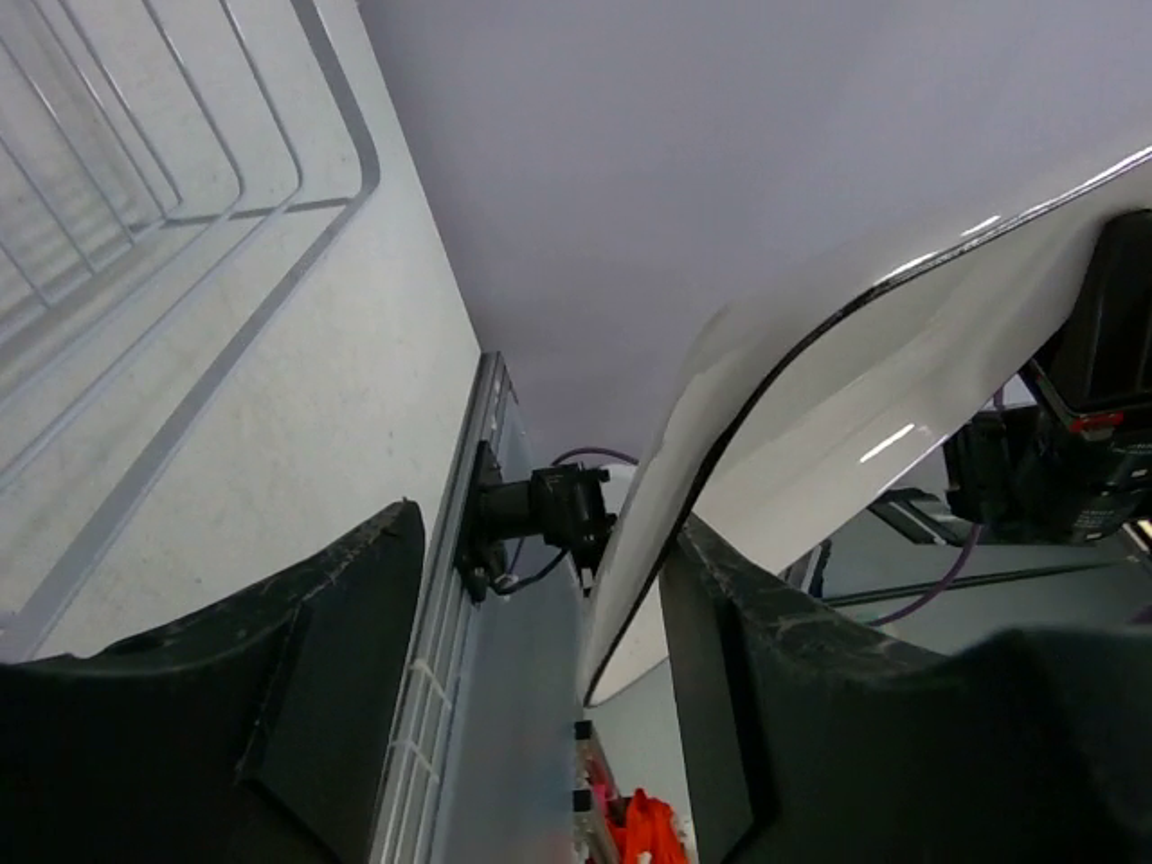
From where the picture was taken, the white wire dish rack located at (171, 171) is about 370 mm away.
